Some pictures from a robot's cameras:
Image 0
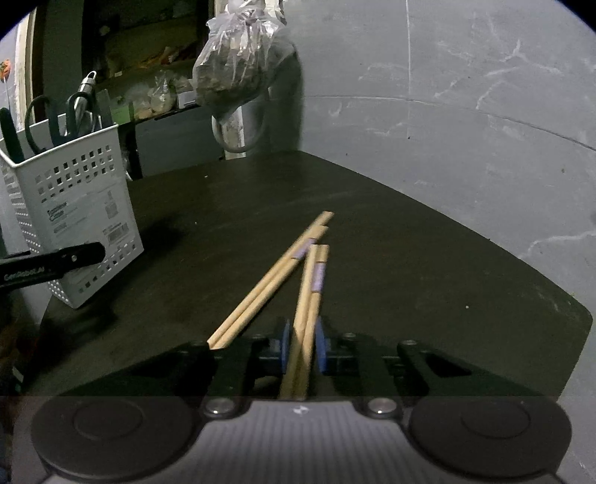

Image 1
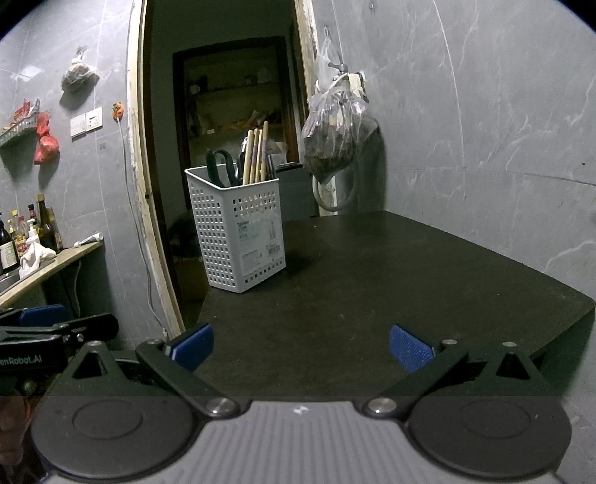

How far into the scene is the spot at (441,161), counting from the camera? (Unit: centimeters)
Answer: approx. 50.4 centimetres
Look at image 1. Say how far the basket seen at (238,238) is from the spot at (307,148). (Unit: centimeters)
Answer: approx. 45.7 centimetres
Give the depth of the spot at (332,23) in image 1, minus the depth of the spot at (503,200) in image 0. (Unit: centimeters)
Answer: 54.9 centimetres
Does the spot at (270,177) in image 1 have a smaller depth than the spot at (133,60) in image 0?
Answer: yes
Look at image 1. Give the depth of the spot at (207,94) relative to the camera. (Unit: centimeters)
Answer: approx. 185.9 centimetres
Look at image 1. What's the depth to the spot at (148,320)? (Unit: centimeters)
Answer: approx. 105.4 centimetres
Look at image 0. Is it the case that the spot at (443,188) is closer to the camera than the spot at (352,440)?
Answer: no
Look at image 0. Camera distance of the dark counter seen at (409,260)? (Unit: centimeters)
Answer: approx. 23.7 centimetres
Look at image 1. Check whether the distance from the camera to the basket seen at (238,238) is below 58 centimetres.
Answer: yes
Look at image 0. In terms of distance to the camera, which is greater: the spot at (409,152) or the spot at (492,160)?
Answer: the spot at (409,152)
